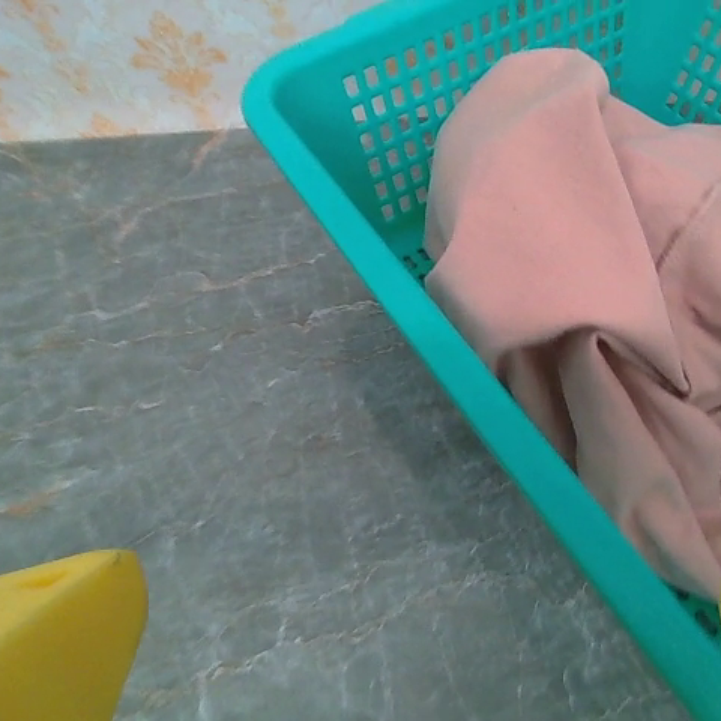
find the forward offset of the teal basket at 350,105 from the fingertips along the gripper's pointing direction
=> Roughly 217 mm ahead of the tips.
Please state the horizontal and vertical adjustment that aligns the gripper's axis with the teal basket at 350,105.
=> The gripper should go 37 mm left and 58 mm up.
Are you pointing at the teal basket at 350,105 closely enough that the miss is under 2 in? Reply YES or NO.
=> NO
